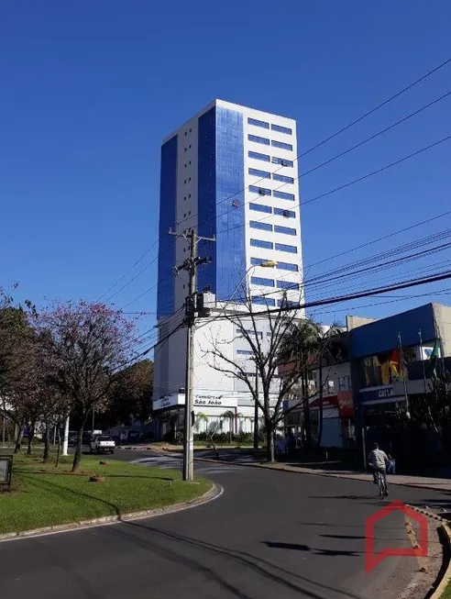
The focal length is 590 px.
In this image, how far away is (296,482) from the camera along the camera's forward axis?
84.4ft

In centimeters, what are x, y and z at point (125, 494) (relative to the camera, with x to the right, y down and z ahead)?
(-310, 604, 1820)

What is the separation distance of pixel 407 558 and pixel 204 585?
376 cm

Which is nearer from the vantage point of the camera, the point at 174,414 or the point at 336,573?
the point at 336,573

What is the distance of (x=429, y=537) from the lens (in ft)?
38.5

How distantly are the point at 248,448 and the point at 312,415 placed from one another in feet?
34.8

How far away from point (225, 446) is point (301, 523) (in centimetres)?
5075

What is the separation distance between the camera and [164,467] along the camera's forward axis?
34375 millimetres

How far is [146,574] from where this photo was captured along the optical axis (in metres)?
8.76

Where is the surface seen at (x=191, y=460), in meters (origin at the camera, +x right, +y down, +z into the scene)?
(-1.40, 6.58, 24.03)

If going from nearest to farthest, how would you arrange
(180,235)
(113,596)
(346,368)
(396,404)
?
1. (113,596)
2. (180,235)
3. (396,404)
4. (346,368)

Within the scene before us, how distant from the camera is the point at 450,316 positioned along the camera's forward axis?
32.0 m

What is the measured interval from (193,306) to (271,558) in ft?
52.8

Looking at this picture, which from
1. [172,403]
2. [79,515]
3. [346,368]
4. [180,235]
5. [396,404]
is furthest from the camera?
[172,403]

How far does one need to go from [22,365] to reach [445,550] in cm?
1562

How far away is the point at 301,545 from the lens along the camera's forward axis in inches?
428

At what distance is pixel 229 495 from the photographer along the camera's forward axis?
66.8 feet

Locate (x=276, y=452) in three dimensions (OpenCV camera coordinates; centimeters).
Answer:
(381, 1146, 4409)

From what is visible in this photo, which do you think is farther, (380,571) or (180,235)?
(180,235)

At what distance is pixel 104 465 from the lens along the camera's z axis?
3178cm

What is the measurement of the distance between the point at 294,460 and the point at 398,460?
9.24 meters

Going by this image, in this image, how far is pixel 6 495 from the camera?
1672 cm

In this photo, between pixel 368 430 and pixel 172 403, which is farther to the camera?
pixel 172 403
